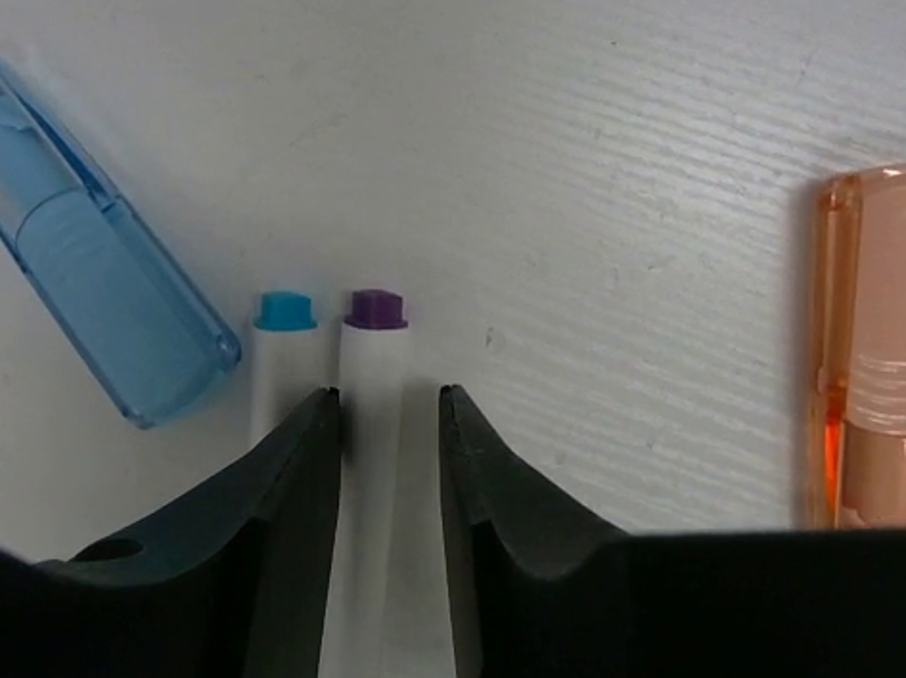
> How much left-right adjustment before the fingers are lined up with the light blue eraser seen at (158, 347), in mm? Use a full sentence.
I need to move sideways to line up with the light blue eraser seen at (158, 347), and the move is 45 mm to the left.
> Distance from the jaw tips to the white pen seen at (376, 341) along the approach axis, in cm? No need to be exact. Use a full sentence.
Counting only the direction the gripper points, the white pen seen at (376, 341) is ahead of the jaw tips by 1 cm.
